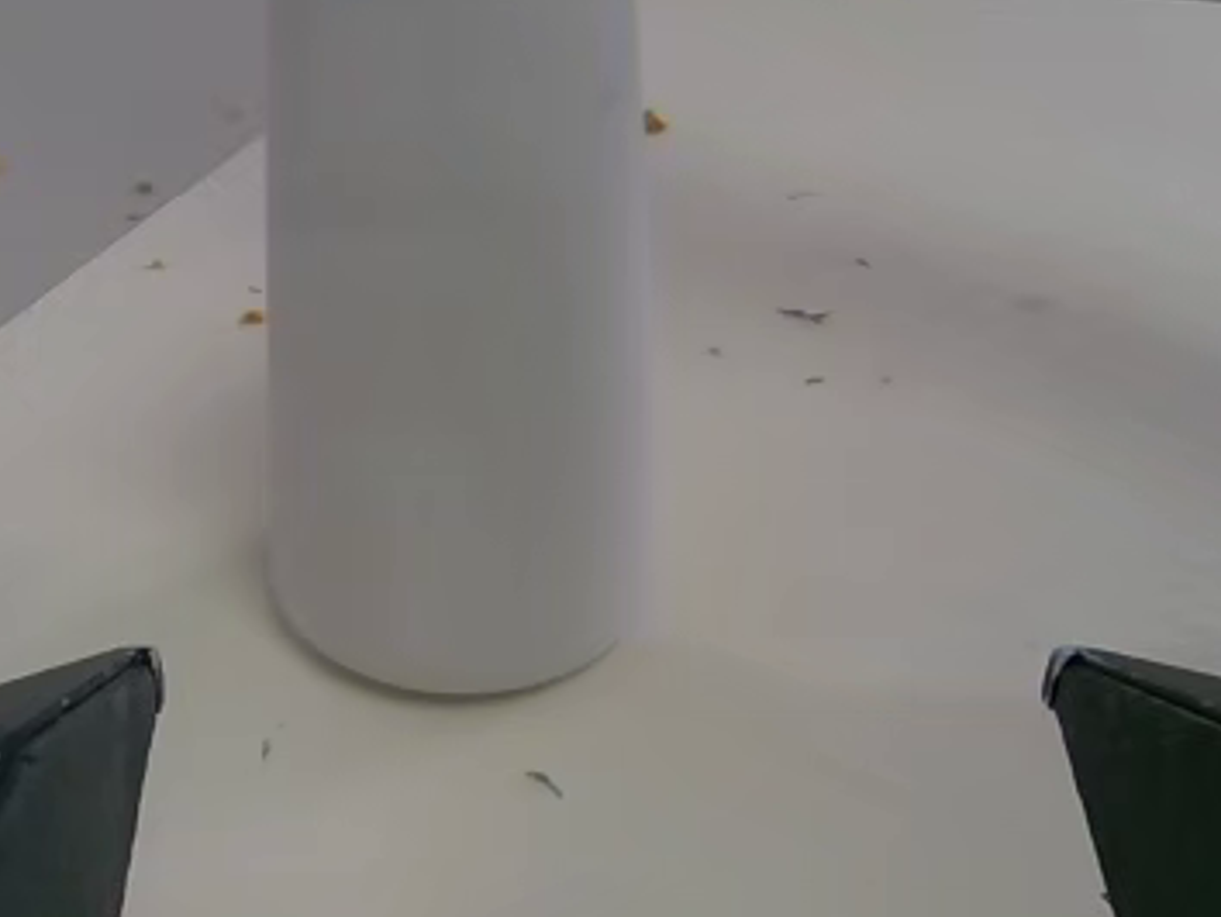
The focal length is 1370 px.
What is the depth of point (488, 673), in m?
0.26
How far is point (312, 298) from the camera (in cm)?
23.0
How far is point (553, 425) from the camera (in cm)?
23.7
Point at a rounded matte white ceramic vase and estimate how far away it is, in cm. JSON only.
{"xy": [457, 125], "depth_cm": 20.3}
